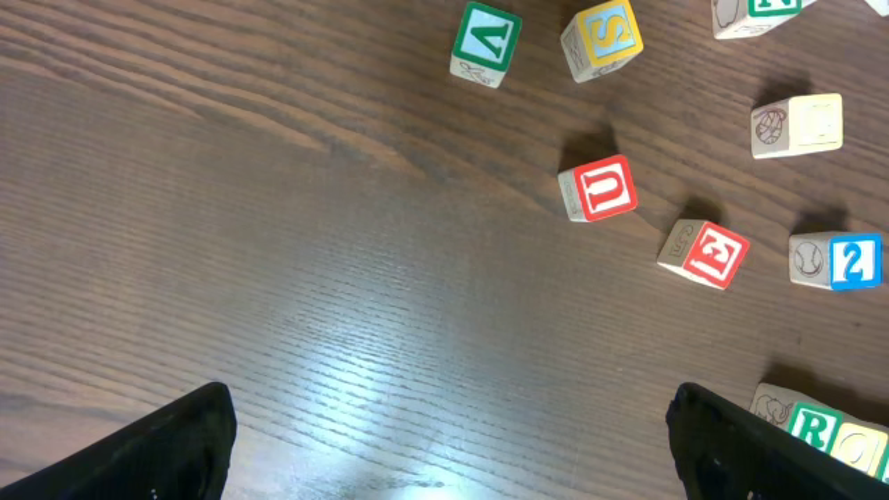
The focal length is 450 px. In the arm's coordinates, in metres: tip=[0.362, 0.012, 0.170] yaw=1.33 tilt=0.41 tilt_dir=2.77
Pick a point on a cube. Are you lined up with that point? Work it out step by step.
Cube: pixel (600, 35)
Where the gripper would land: (430, 290)
Gap right in the picture ≈ 0.087 m
Gap up in the picture ≈ 0.139 m
Picture right, in the arm's axes = (cos(yaw), sin(yaw)) = (cos(1.33), sin(1.33)) = (0.238, 0.971)
Picture up, in the arm's axes = (-sin(yaw), cos(yaw)) = (-0.971, 0.238)
Move = gap right × picture right + gap up × picture up = 0.087 × (0.238, 0.971) + 0.139 × (-0.971, 0.238) = (-0.114, 0.118) m
Target = tip + move = (0.362, 0.012) + (-0.114, 0.118) = (0.248, 0.130) m
Distance to move = √((-0.114)² + 0.118²) = 0.164 m
Lined up (within 0.02 m)? 0.164 ≥ 0.02, so no
